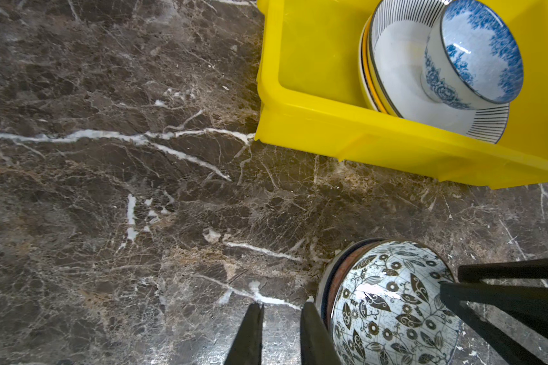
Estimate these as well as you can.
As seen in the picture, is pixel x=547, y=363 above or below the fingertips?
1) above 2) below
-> 2
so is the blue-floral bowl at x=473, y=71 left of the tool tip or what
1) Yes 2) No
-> 2
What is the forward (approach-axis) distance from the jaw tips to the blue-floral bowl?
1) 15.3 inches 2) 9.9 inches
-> 2
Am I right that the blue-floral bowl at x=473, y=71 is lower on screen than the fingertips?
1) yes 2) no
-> 2
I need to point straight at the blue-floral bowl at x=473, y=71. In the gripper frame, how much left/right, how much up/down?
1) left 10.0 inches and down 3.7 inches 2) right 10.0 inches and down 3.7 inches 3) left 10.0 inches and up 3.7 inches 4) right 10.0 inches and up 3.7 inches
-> 4
